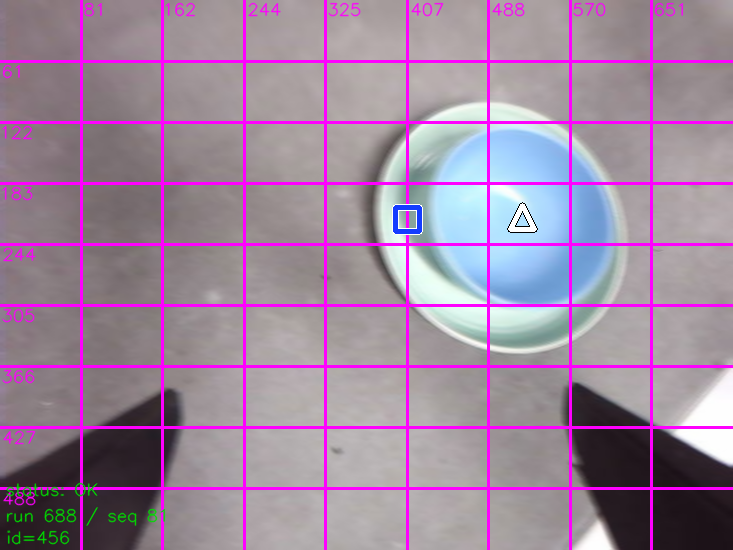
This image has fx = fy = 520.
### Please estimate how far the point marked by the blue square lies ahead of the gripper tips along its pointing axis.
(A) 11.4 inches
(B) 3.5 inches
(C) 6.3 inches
(A)

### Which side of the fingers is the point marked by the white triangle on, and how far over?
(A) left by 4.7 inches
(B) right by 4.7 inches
(B)

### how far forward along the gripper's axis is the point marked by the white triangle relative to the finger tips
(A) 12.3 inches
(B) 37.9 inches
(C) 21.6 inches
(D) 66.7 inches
(A)

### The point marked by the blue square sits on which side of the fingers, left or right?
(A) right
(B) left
(A)

